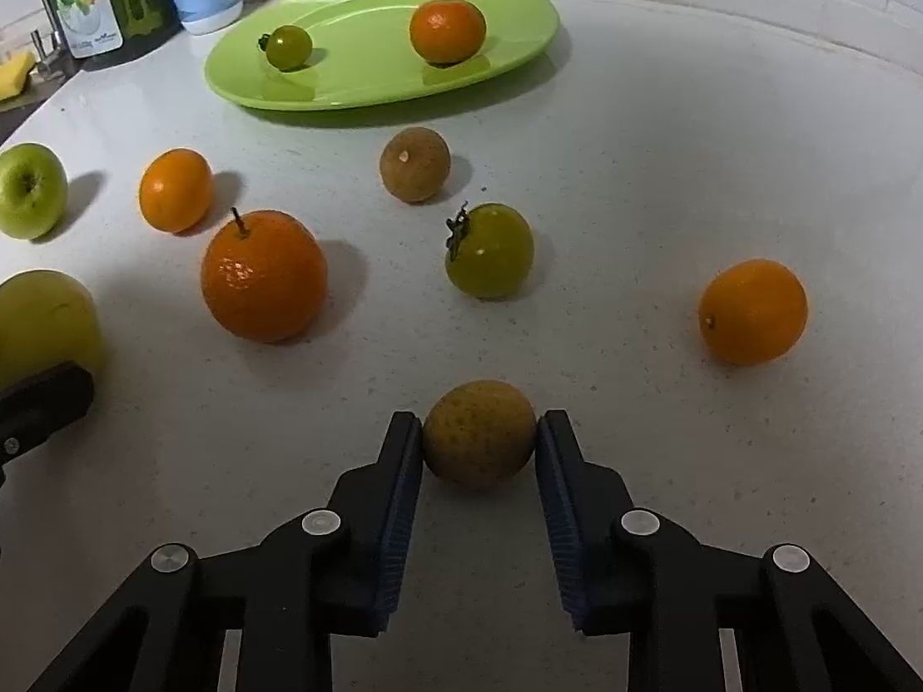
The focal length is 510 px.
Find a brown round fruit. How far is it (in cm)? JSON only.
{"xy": [416, 164], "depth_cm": 18.3}
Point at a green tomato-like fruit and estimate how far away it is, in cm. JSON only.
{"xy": [489, 249], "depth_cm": 15.0}
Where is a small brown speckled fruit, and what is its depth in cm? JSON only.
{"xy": [479, 432], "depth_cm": 11.1}
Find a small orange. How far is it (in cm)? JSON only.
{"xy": [753, 310], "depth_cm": 13.1}
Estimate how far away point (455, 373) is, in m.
0.15
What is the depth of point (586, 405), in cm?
14.3
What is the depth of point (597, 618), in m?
0.06
